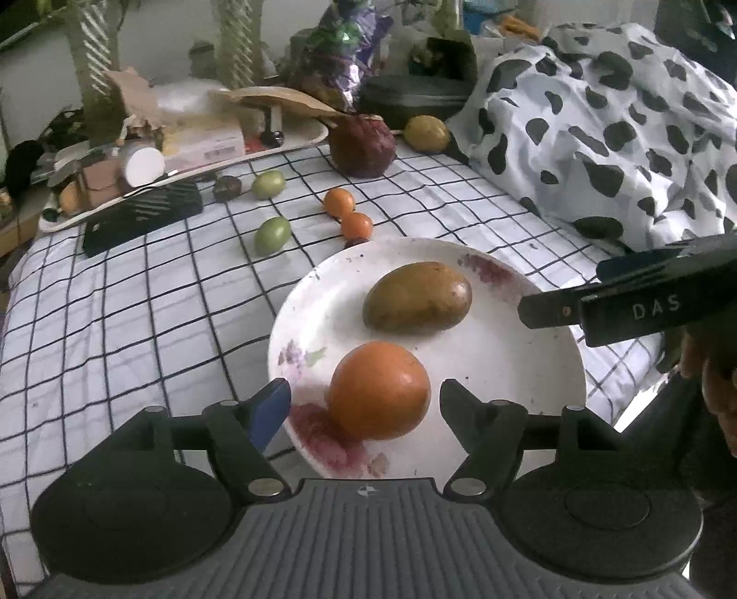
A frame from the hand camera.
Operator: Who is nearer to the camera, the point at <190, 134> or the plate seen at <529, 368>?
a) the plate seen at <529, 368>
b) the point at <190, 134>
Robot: a
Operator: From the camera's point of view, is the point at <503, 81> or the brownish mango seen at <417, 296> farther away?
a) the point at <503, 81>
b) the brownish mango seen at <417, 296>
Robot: a
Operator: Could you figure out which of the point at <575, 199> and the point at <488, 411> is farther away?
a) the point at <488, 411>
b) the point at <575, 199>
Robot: b
